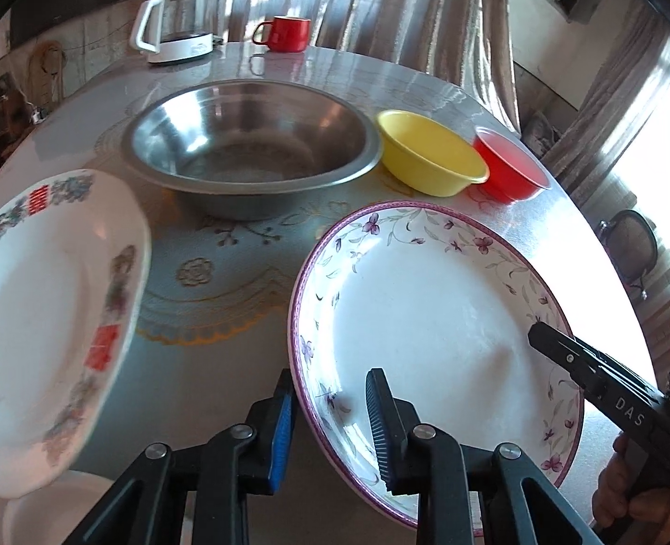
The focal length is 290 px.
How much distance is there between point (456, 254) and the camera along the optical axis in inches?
7.10

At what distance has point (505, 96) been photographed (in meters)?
1.40

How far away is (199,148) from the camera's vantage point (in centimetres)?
19.1

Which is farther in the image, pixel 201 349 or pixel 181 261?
pixel 181 261

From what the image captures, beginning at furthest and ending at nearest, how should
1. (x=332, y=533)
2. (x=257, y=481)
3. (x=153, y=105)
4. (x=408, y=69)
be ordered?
1. (x=408, y=69)
2. (x=153, y=105)
3. (x=332, y=533)
4. (x=257, y=481)

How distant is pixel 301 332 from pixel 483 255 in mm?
140

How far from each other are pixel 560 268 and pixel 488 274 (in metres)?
0.16

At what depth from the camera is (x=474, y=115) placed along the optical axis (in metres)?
0.48

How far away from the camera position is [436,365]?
0.14m

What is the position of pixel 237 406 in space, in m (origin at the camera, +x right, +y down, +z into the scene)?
(-0.043, 0.058, 0.111)

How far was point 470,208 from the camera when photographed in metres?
0.24

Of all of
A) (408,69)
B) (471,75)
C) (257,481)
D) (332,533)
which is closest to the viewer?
(257,481)

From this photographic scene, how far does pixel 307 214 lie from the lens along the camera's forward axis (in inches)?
7.36

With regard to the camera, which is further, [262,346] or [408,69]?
[408,69]

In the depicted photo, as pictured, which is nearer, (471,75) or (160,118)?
(160,118)

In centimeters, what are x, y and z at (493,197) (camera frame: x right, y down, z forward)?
(17.2, -8.5, 27.4)

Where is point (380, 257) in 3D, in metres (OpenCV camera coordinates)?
(0.026, -0.009, 0.162)

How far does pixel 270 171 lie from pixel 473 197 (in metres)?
0.19

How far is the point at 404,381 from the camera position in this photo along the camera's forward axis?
0.423ft

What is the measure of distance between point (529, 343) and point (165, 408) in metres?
0.22

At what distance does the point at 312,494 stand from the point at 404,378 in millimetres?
70

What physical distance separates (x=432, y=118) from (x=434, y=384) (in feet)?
1.28

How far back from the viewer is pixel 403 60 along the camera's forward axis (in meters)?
1.32
